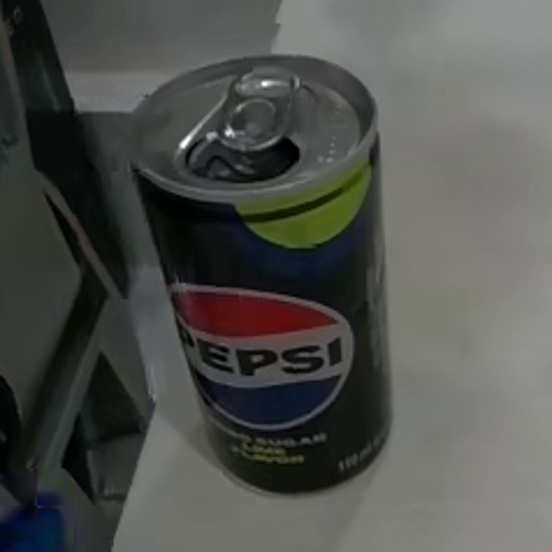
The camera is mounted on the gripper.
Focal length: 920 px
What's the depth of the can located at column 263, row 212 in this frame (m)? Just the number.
0.171
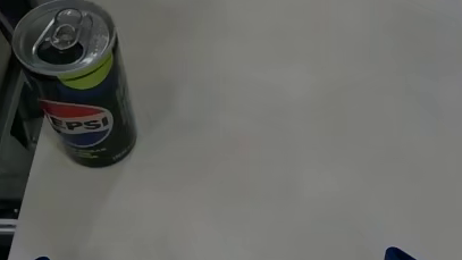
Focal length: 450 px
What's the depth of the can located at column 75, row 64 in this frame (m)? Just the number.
0.215
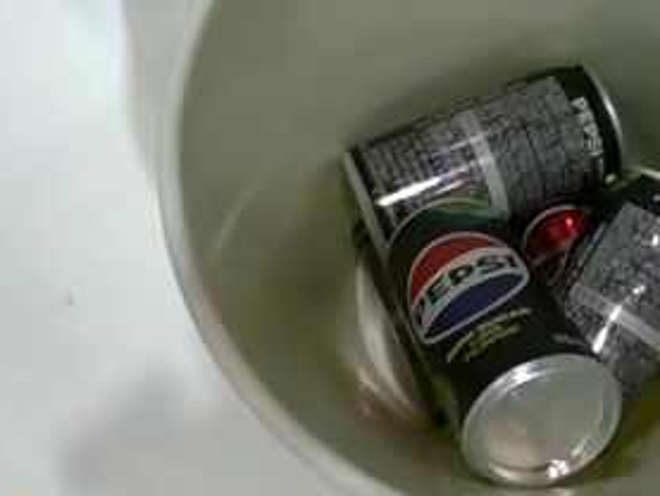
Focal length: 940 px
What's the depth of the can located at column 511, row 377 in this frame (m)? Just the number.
0.278
